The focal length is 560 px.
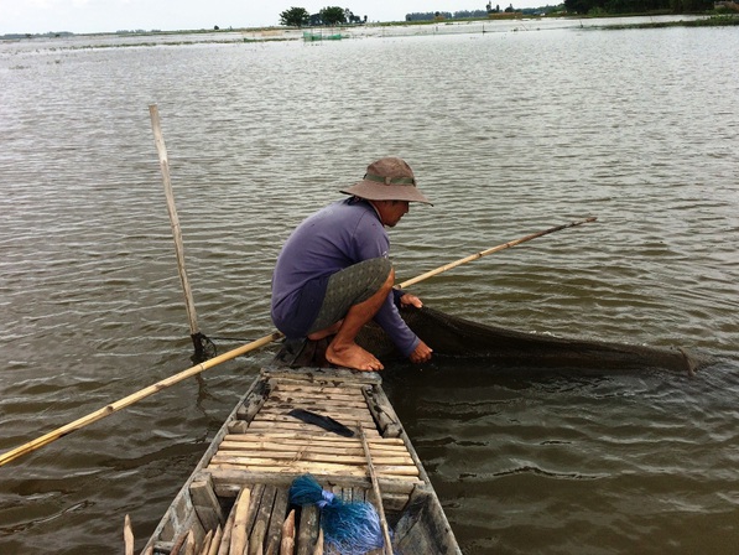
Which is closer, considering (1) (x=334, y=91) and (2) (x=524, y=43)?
(1) (x=334, y=91)

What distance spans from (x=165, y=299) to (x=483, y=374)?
4.06 metres

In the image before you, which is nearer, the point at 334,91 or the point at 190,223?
the point at 190,223

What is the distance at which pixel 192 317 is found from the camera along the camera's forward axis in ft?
18.3

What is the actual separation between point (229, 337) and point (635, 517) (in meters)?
4.12

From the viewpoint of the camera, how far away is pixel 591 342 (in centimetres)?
491

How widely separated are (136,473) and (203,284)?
3479 millimetres

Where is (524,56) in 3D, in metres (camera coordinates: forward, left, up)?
(35.88, -9.92, 14.18)

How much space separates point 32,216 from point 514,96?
16.3m

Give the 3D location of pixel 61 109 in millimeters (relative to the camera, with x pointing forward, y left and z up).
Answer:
(21039, 11696, 6362)

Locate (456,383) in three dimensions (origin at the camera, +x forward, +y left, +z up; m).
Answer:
(5.22, -0.81, -0.99)

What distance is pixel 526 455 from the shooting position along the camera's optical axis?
4341 millimetres

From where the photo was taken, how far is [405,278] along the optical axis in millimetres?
7451

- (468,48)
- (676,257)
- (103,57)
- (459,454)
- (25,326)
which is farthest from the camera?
(103,57)

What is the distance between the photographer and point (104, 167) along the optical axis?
42.8ft

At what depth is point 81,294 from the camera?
7.04 m

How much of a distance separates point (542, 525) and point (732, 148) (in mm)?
11675

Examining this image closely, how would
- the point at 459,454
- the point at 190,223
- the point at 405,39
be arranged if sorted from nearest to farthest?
the point at 459,454 → the point at 190,223 → the point at 405,39

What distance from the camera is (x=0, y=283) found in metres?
7.29

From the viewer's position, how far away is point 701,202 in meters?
9.36

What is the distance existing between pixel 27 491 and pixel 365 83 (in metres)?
25.4

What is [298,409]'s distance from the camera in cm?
399
